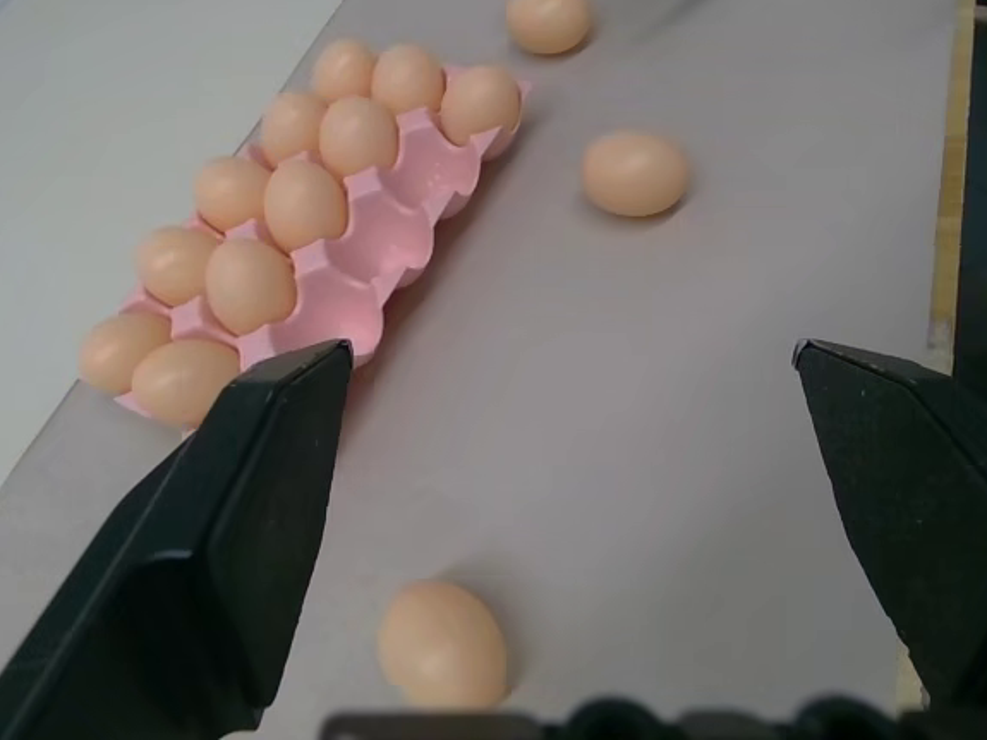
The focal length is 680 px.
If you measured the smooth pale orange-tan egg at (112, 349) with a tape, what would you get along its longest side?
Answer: 3.9 cm.
